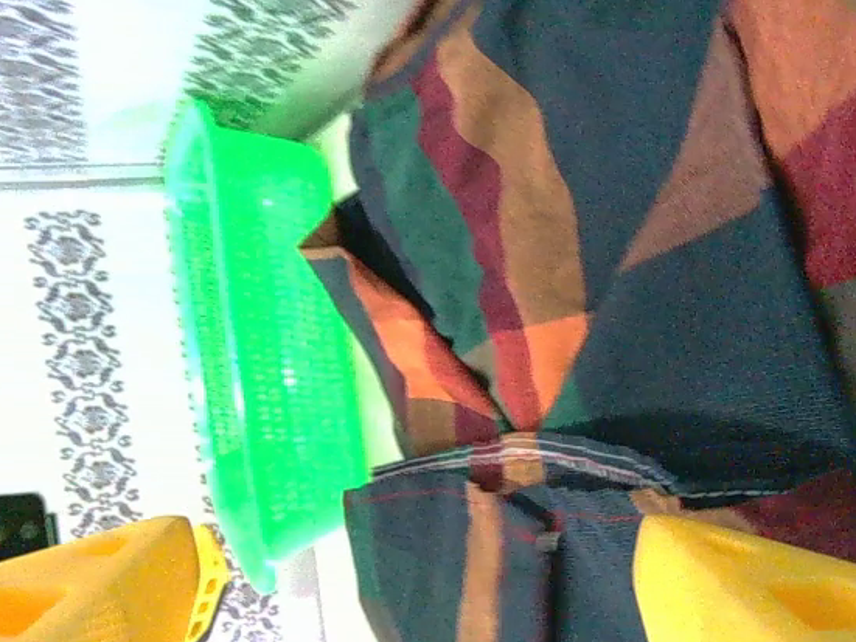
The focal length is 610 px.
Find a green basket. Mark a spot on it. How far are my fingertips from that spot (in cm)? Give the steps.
Where the fingertips would meet: pixel (416, 545), depth ~ 9.3 cm
Green basket: pixel (264, 331), depth ~ 43.3 cm
Forward = object depth - fingertip depth = 43.3 - 9.3 = 34.0 cm
Right of the fingertips ~ -10.5 cm
Down from the fingertips ~ -2.3 cm
Total distance = sqrt(forward**2 + right**2 + down**2) = sqrt(34.0**2 + (-10.5)**2 + (-2.3)**2) = 35.7 cm
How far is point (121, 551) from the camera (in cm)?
7.8
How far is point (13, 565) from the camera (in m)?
0.074
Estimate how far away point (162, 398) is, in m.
0.676
